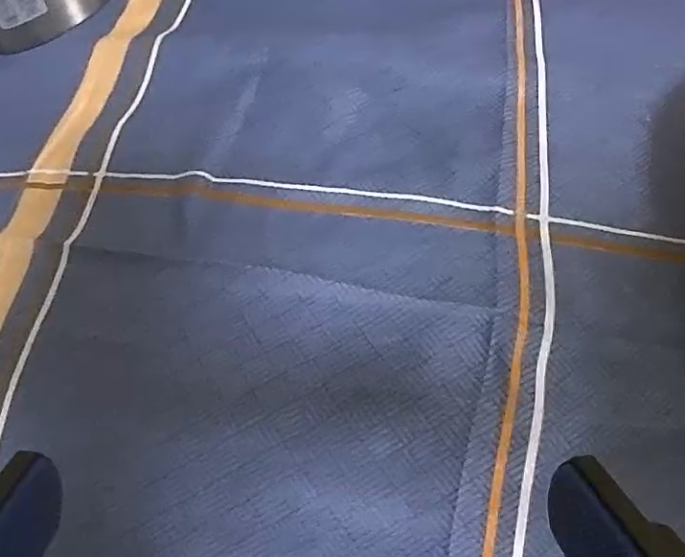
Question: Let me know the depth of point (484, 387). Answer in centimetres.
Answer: ~19.2 cm

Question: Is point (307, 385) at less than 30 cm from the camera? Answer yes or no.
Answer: yes

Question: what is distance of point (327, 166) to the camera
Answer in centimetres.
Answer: ~24.2 cm

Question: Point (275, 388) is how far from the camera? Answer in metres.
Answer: ~0.201 m

